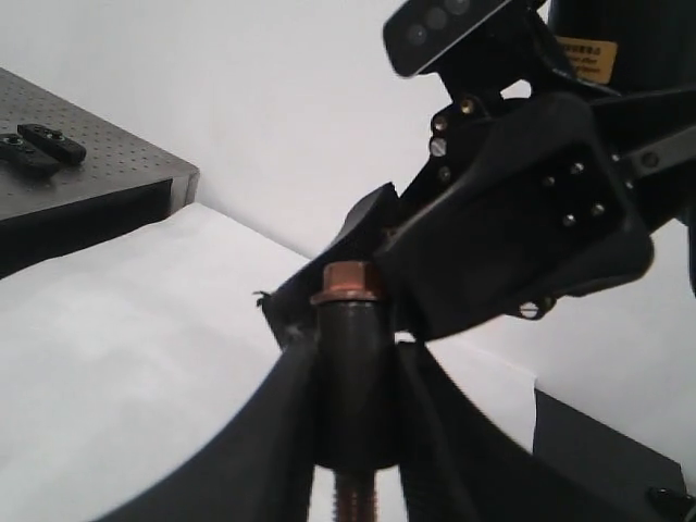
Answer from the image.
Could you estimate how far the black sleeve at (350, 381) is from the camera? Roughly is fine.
approximately 11 cm
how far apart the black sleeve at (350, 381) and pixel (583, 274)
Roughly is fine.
approximately 7 cm
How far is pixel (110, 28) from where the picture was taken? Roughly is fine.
approximately 87 cm
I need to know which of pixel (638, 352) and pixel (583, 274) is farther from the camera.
pixel (638, 352)
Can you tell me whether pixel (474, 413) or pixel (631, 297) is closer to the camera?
pixel (474, 413)
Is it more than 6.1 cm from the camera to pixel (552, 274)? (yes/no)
yes
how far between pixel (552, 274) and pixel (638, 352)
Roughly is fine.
approximately 66 cm
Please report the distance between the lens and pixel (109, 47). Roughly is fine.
approximately 89 cm
